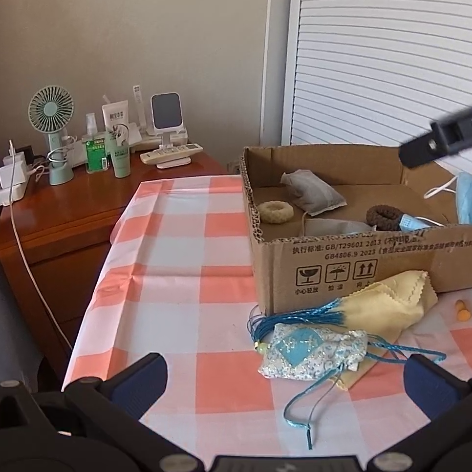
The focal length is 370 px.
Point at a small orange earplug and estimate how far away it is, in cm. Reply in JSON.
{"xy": [462, 312], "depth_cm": 31.6}
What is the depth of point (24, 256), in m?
0.486
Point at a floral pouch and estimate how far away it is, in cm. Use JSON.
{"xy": [314, 351], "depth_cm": 25.4}
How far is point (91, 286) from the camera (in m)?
0.603
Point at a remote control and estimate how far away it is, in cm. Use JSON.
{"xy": [173, 154], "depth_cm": 71.6}
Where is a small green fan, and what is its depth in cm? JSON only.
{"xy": [52, 111], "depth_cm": 58.3}
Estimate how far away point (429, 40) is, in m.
0.575
